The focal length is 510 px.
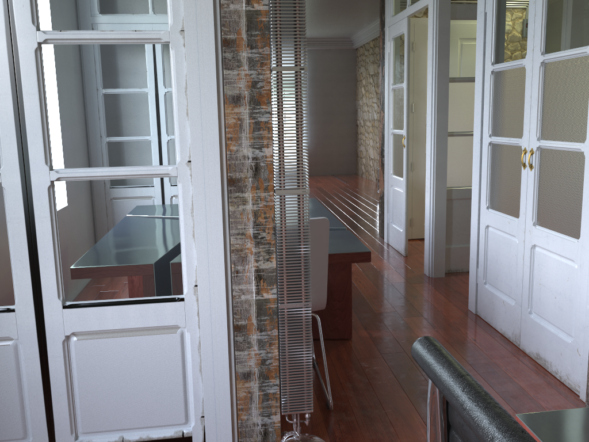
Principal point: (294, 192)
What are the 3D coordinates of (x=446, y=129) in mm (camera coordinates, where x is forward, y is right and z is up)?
(4018, 1200, 495)

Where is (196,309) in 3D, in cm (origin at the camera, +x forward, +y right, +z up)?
(176, -34, -40)

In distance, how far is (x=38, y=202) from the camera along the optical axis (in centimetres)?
164

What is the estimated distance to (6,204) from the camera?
5.38ft

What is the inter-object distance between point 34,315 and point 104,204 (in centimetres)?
44

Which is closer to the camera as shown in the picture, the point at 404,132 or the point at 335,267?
the point at 335,267

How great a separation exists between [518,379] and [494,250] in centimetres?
84

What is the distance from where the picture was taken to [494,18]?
3.05m

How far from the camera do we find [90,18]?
1.60m

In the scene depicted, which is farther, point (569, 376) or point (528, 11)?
point (528, 11)

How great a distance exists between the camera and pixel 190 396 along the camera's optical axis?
5.94 ft

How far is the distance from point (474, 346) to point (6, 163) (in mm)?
2560

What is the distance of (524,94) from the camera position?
9.11 feet

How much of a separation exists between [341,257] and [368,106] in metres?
8.32

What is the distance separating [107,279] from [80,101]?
1.95 ft

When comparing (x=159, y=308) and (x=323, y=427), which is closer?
(x=159, y=308)

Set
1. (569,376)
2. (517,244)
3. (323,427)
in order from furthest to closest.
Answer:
(517,244), (569,376), (323,427)

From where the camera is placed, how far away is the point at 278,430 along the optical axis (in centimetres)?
184

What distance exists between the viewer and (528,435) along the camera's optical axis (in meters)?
0.50

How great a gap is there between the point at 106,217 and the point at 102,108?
0.36m

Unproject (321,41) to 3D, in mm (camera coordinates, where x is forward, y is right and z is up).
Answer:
(11088, 595, 3281)

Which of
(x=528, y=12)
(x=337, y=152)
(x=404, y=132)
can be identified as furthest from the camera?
(x=337, y=152)

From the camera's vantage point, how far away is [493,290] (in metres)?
3.18
